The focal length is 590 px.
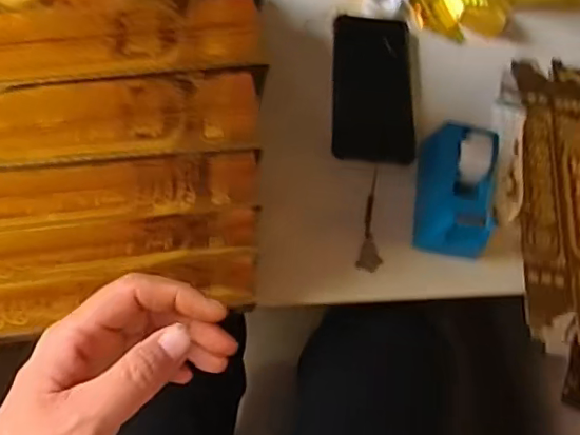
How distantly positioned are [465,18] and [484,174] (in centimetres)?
20.9

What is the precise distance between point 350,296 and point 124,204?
0.22m

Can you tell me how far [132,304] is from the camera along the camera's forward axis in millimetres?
291

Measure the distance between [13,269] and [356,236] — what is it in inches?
11.18

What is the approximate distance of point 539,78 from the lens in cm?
62.7

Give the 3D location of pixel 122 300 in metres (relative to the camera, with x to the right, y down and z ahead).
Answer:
(-0.083, 0.041, 0.288)

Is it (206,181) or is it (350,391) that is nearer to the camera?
(206,181)

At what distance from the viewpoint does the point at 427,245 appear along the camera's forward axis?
514mm

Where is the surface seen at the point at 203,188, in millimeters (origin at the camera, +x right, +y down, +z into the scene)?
(-57, -20, 375)

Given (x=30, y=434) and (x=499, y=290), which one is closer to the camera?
(x=30, y=434)

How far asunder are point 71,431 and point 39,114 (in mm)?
174

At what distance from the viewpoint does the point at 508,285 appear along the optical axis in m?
0.54

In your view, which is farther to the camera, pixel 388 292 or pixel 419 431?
pixel 419 431

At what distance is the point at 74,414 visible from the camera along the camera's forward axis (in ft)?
0.84

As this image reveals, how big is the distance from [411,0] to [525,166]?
215 mm

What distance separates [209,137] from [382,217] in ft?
0.79

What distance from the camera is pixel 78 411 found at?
0.26 m

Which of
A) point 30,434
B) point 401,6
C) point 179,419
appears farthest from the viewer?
point 401,6

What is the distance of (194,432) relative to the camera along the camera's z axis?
0.51 meters

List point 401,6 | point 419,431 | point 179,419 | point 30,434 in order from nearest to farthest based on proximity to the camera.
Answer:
point 30,434, point 179,419, point 419,431, point 401,6

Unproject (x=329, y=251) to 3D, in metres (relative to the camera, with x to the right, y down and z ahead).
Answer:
(0.032, 0.028, 0.518)

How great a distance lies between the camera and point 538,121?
613mm

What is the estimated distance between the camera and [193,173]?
1.217 ft
